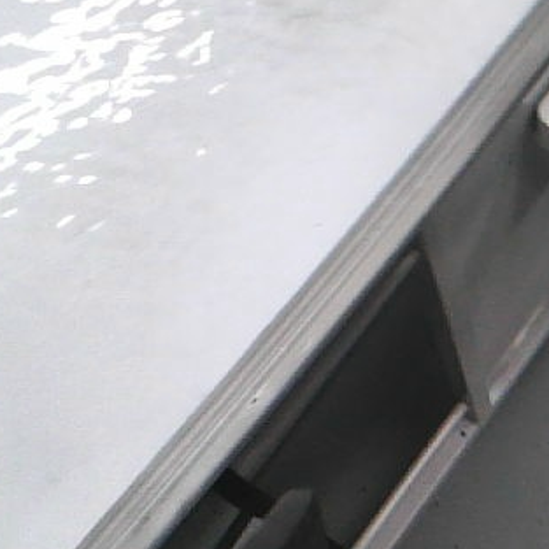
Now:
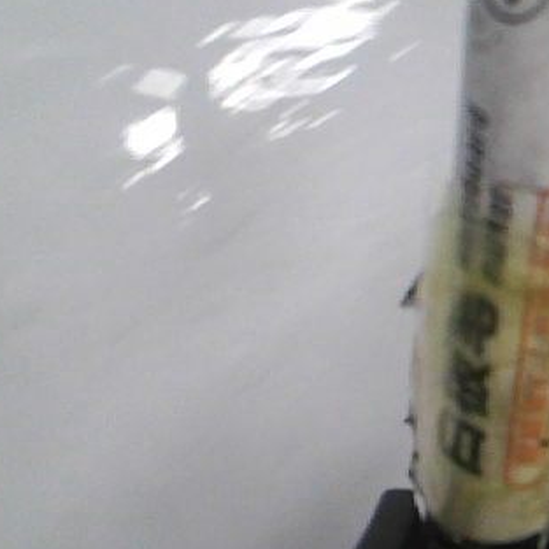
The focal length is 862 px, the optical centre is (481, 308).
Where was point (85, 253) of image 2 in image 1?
out of view
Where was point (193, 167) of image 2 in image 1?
out of view
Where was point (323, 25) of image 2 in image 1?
out of view
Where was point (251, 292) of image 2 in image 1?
out of view
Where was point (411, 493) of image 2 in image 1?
on the gripper
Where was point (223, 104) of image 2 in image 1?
out of view
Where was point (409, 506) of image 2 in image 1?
on the gripper
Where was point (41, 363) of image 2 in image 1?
out of view
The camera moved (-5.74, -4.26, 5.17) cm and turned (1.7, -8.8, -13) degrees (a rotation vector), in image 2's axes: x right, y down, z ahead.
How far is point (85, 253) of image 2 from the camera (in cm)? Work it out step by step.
Same point in image 1: out of view, so can't triangulate
Depth: about 17.9 cm
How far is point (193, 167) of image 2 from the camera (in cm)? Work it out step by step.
Same point in image 1: out of view, so can't triangulate
Depth: about 18.5 cm
